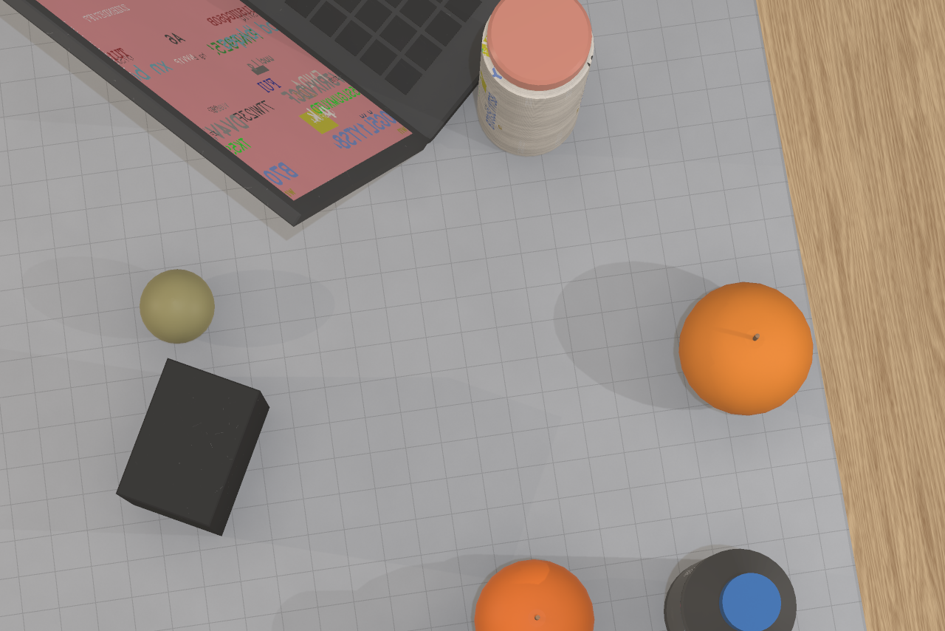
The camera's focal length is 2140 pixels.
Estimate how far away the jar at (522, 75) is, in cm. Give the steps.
Real size ≈ 5.8 cm
Opposite edges: (480, 72), (586, 81)
Apparent size = √((586 - 480)² + (81 - 72)²) = 106 px
Distance from the camera = focal length · real size / apparent size = 2140 · 5.8 / 106 = 117.1 cm
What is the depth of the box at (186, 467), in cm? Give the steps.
Real size ≈ 8.1 cm
Opposite edges: (168, 516), (220, 377)
Apparent size = √((220 - 168)² + (516 - 377)²) = 148 px
Distance from the camera = focal length · real size / apparent size = 2140 · 8.1 / 148 = 117.1 cm
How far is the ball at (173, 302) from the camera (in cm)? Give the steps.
Real size ≈ 4.2 cm
Opposite edges: (151, 280), (203, 332)
Apparent size = √((203 - 151)² + (332 - 280)²) = 74 px
Distance from the camera = focal length · real size / apparent size = 2140 · 4.2 / 74 = 121.5 cm
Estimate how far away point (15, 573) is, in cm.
122.6
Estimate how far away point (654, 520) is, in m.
1.238
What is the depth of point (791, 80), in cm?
210.3
